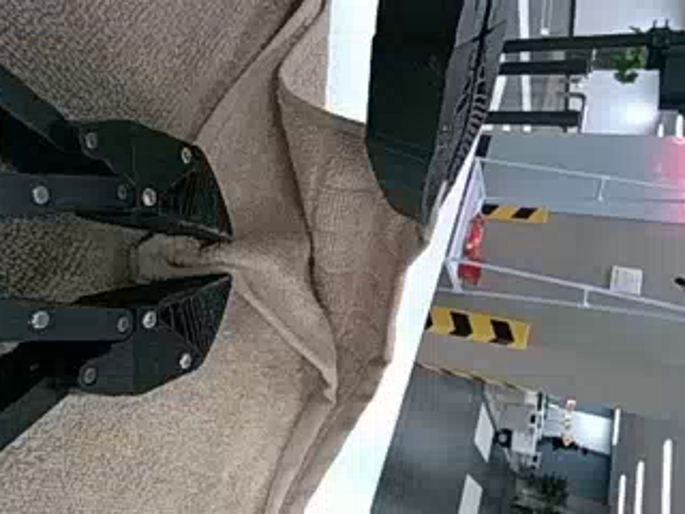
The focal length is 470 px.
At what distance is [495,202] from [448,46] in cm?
237.2

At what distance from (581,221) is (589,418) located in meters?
12.862

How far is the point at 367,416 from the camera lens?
422mm

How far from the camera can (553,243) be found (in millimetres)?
2131

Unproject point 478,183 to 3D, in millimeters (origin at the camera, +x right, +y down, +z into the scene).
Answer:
(646, -350, 2152)

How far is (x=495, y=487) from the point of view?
8838 millimetres

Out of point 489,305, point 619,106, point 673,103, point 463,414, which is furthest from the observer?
point 619,106

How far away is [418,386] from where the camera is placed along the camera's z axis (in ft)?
11.399

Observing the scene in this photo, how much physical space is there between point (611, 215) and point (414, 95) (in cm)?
236.0

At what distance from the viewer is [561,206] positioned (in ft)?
7.291

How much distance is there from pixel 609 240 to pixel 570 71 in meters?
0.804

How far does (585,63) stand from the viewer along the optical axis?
2.020 metres

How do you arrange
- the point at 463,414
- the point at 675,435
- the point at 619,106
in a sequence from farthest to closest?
the point at 619,106 > the point at 675,435 > the point at 463,414

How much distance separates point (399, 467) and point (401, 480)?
0.604 ft

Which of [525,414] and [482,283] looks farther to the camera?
[525,414]

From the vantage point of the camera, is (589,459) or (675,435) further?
(589,459)

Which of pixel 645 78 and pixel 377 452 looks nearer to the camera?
pixel 377 452

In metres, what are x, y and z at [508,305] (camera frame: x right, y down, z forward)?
(0.750, 0.218, 2.040)

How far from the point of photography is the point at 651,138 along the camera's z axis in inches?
89.14

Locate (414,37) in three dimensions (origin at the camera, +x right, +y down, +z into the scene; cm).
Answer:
(2.2, -6.8, 14.2)

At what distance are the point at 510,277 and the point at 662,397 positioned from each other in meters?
0.879

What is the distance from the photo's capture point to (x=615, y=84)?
352.30 inches

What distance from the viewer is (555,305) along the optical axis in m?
1.961
